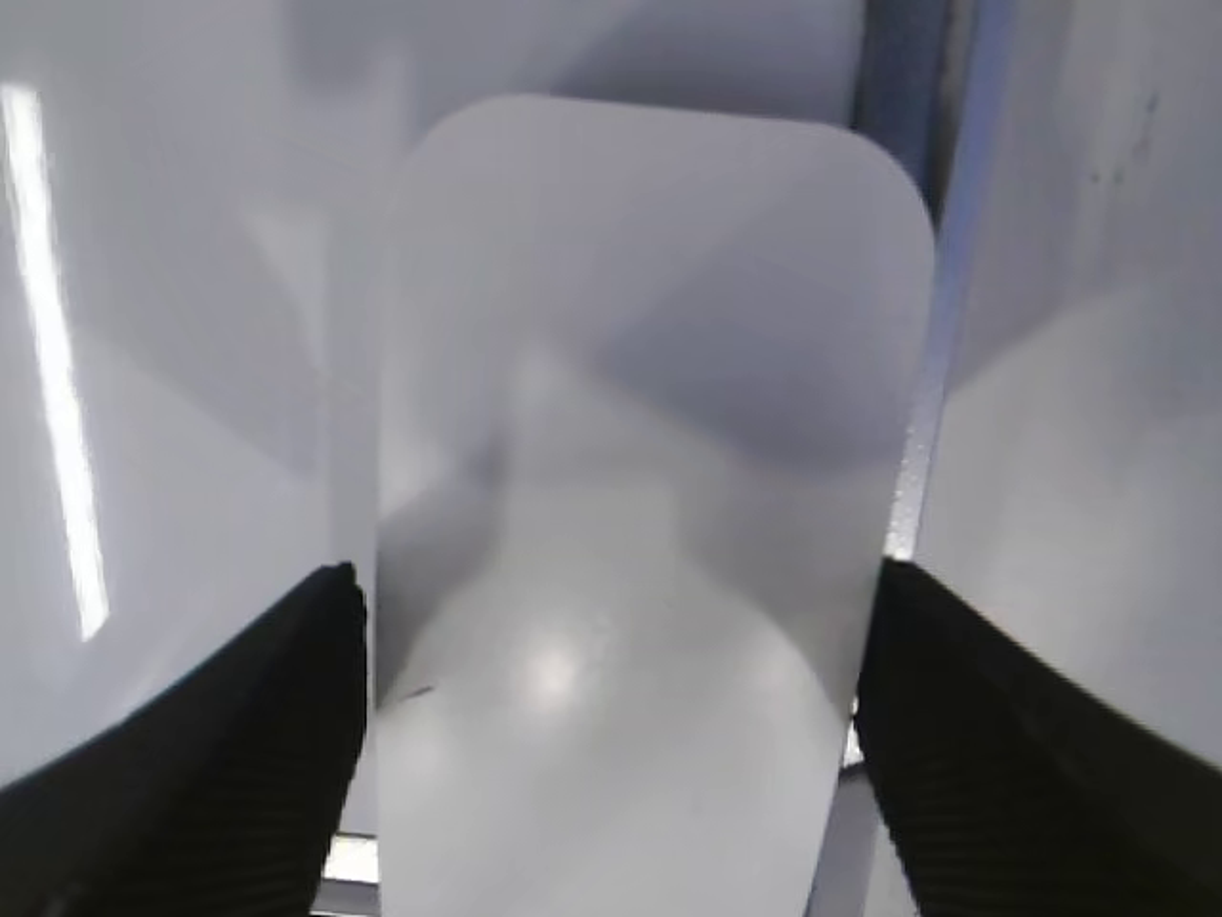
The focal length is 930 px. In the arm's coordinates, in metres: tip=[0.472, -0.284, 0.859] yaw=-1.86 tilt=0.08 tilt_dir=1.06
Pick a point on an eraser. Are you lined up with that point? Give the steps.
Eraser: pixel (640, 480)
Where the gripper would land: (606, 620)
Gap right in the image ≈ 0.004 m
Gap up in the image ≈ 0.025 m
Image right, in the arm's axes = (cos(yaw), sin(yaw)) = (cos(-1.86), sin(-1.86)) = (-0.285, -0.958)
Image up, in the arm's axes = (-sin(yaw), cos(yaw)) = (0.958, -0.285)
Move = gap right × image right + gap up × image up = 0.004 × (-0.285, -0.958) + 0.025 × (0.958, -0.285) = (0.023, -0.011) m
New position = tip + move = (0.472, -0.284) + (0.023, -0.011) = (0.495, -0.295) m
Length of the move = √(0.023² + (-0.011)²) = 0.025 m
Lined up (within 0.02 m)? 0.025 ≥ 0.02, so no
